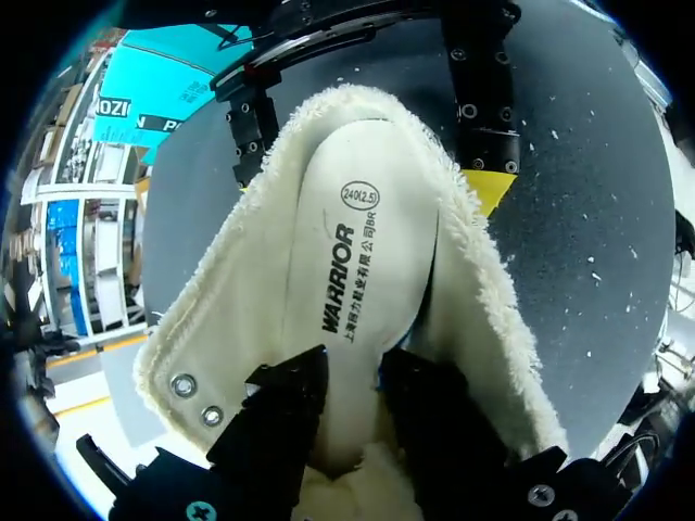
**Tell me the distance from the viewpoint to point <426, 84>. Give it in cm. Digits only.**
9.2

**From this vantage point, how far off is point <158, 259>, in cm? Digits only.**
24.6

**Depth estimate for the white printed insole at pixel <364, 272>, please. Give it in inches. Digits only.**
3.7

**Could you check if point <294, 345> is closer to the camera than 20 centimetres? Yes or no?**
Yes

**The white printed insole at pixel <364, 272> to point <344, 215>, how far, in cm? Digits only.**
2.5

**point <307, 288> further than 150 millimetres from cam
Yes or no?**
No

